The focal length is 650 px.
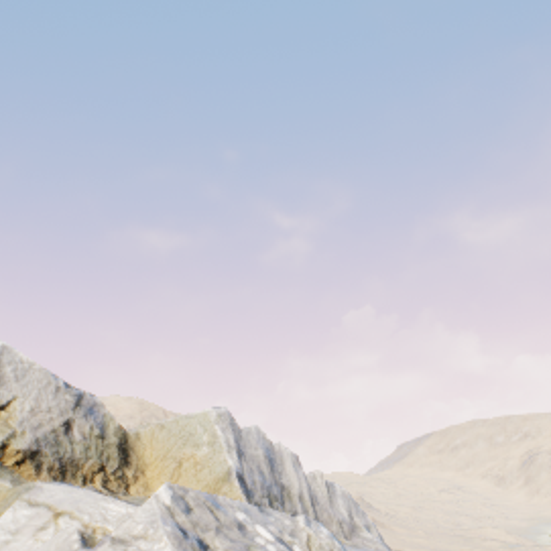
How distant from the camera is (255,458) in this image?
20097 mm

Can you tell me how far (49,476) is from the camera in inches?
670

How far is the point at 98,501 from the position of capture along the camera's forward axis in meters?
13.6

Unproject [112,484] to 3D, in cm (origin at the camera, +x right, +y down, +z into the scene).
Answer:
(-462, 612, 1838)

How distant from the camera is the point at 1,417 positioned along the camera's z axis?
16.8 meters

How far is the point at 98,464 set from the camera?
18236 millimetres

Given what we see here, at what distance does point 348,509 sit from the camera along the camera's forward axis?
2697 centimetres

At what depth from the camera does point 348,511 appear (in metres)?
26.8

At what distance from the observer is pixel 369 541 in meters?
24.7

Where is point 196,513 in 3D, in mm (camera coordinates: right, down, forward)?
(-1279, 3884, 10116)

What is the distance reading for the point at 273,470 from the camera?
819 inches

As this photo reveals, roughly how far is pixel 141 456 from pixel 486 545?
52.7m

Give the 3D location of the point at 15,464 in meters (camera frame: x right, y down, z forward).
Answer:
(-6.48, 4.91, 16.55)

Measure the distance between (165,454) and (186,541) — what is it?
35.8 feet
